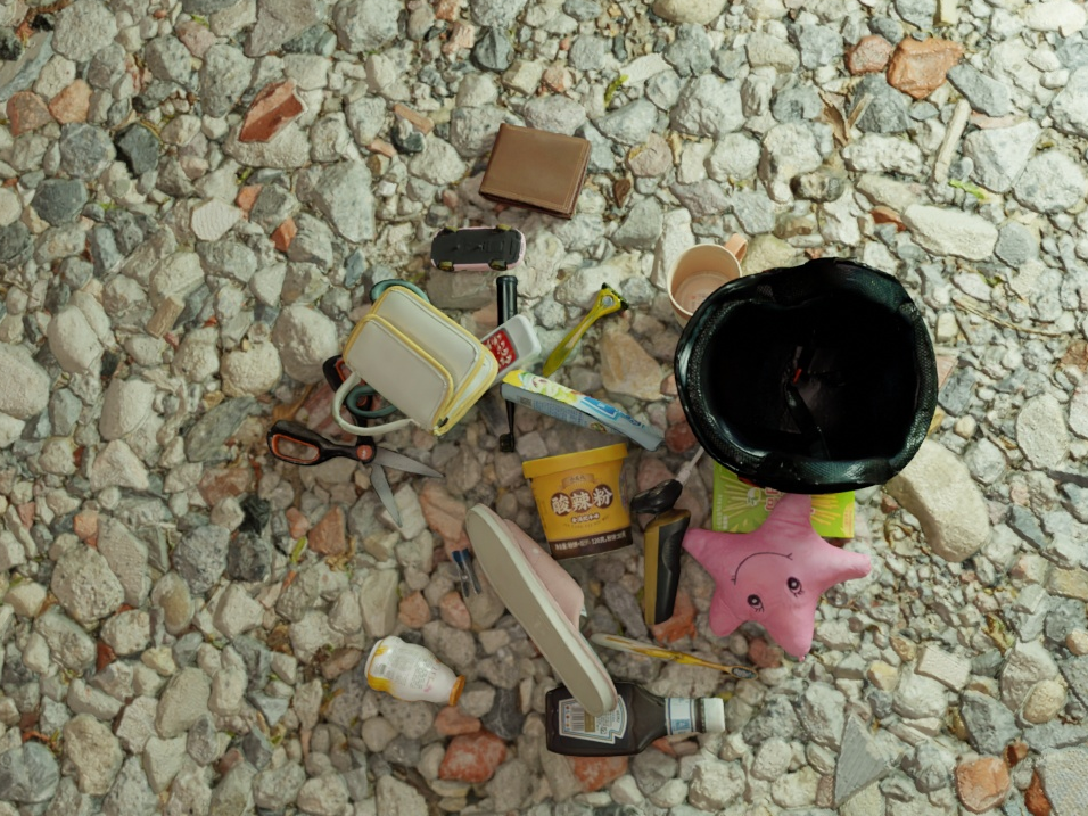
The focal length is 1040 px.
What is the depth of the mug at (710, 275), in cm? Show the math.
Opposite edges: (669, 300), (744, 237)
Actual size parallel to the image plane ≈ 11.0 cm
Size in pixels = √((744 − 669)² + (300 − 237)²) = 98 px
Distance from the camera = focal length × actual size ÷ size in pixels = 1040 × 11.0 ÷ 98 = 116.7 cm
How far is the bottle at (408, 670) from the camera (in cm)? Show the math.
Opposite edges: (367, 656), (461, 692)
Actual size parallel to the image plane ≈ 11.4 cm
Size in pixels = √((461 − 367)² + (692 − 656)²) = 101 px
Distance from the camera = focal length × actual size ÷ size in pixels = 1040 × 11.4 ÷ 101 = 117.4 cm
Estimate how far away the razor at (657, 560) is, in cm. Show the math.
Opposite edges: (657, 484), (672, 615)
Actual size parallel to the image plane ≈ 14.5 cm
Size in pixels = √((672 − 657)² + (615 − 484)²) = 132 px
Distance from the camera = focal length × actual size ÷ size in pixels = 1040 × 14.5 ÷ 132 = 114.2 cm
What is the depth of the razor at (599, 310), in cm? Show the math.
Opposite edges: (541, 372), (624, 298)
Actual size parallel to the image plane ≈ 13.2 cm
Size in pixels = √((624 − 541)² + (372 − 298)²) = 111 px
Distance from the camera = focal length × actual size ÷ size in pixels = 1040 × 13.2 ÷ 111 = 123.7 cm
